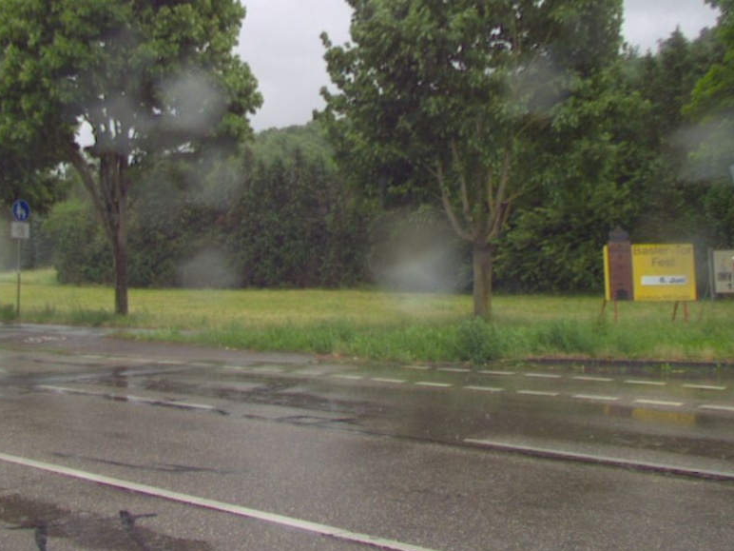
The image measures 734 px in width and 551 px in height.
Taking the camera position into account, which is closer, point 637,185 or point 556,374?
point 556,374

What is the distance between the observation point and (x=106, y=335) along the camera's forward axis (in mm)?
19771

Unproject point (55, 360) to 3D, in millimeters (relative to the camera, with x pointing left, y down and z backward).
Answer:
(5630, 1507, -16600)

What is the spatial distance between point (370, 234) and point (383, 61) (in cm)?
3533

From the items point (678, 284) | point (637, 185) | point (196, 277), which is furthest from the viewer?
point (196, 277)

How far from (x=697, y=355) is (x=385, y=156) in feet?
25.9

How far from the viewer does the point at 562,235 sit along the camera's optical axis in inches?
1903

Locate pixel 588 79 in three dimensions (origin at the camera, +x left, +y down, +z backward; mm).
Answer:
(-4624, -4087, -21379)

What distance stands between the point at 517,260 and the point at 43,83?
3190 centimetres

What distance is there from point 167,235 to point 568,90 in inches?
1928

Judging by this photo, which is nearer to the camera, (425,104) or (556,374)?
(556,374)

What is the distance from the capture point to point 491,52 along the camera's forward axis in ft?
72.6

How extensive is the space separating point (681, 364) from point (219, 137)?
39.4 ft

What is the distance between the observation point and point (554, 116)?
2073 cm

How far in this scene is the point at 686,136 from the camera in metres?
47.1

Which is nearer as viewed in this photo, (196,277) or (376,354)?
(376,354)

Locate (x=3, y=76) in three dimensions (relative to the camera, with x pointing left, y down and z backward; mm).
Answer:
(8509, -4562, -21183)

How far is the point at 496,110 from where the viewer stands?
869 inches

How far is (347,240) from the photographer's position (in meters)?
56.6

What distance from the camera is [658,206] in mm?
44626

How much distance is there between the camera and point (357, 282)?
54941mm

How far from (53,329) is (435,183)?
9.89 meters

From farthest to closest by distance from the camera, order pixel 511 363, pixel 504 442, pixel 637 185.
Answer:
pixel 637 185, pixel 504 442, pixel 511 363
